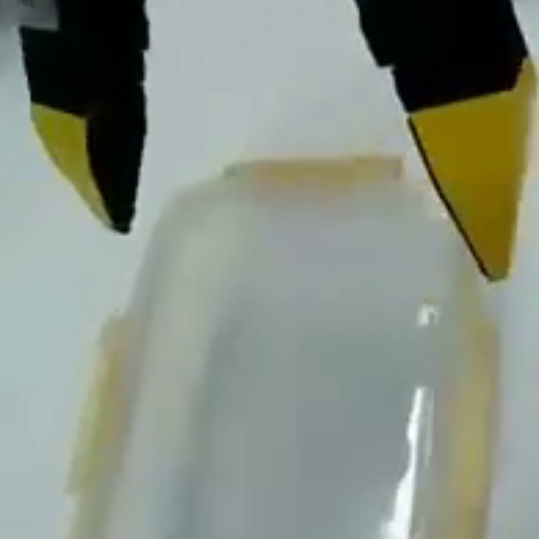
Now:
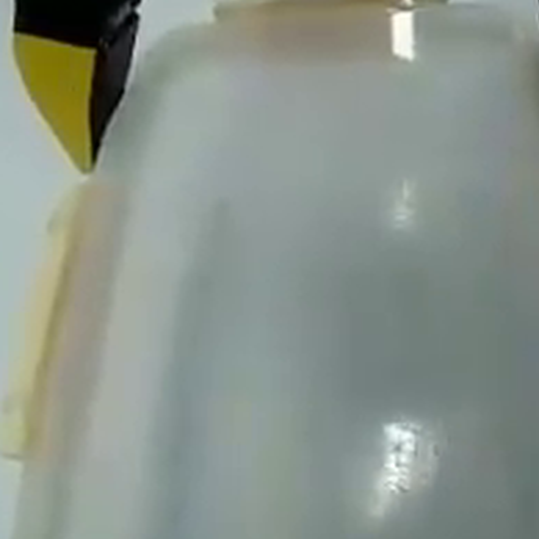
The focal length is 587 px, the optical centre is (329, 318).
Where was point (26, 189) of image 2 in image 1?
[86, 348]
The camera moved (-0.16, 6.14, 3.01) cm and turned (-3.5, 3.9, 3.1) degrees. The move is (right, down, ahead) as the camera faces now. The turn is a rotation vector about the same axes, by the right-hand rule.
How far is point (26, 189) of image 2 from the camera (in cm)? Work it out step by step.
Same point in image 1: (86, 348)
Lens distortion: too large to triangulate
Estimated depth ≈ 22.6 cm
